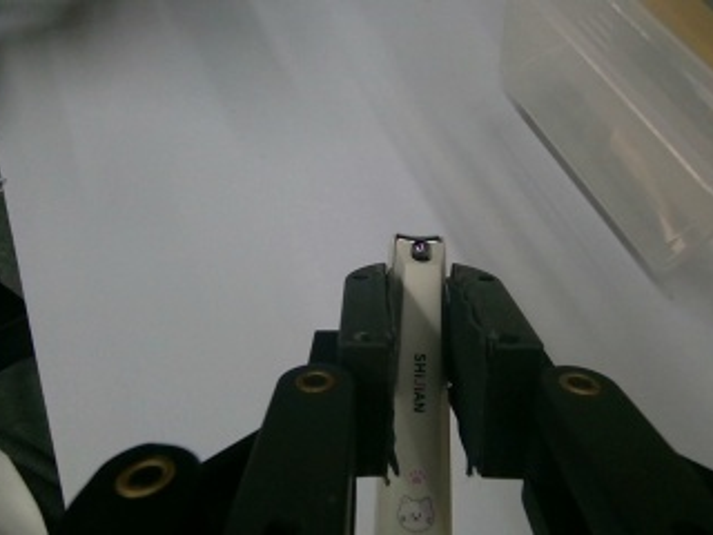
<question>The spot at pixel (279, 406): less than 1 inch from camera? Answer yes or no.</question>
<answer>No</answer>
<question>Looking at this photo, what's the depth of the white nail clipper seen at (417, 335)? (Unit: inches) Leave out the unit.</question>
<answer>3.5</answer>
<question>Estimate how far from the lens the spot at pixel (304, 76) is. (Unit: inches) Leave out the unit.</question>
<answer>10.3</answer>
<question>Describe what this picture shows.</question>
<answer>A black two-fingered gripper holds a white nail clipper marked SHIJIAN over a white surface, with a clear plastic container at the upper right.</answer>
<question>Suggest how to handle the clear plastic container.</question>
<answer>Grip it gently by its sides.</answer>
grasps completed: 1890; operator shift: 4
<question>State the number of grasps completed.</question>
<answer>1890 grasps</answer>
